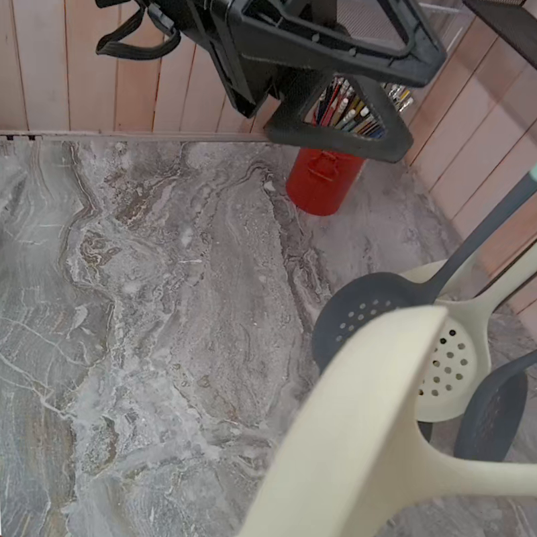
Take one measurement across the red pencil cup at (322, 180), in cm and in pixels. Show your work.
True size ≈ 8.6 cm
Opposite edges: (293, 168), (348, 191)
Apparent size = √((348 - 293)² + (191 - 168)²) = 60 px
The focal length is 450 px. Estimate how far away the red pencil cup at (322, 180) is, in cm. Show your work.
Depth = focal length · true size / apparent size = 450 · 8.6 / 60 = 64.5 cm
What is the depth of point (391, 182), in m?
0.78
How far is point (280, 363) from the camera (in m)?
0.53
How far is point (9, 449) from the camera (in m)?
0.42
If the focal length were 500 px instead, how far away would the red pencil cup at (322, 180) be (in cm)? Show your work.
Depth = focal length · true size / apparent size = 500 · 8.6 / 60 = 71.7 cm
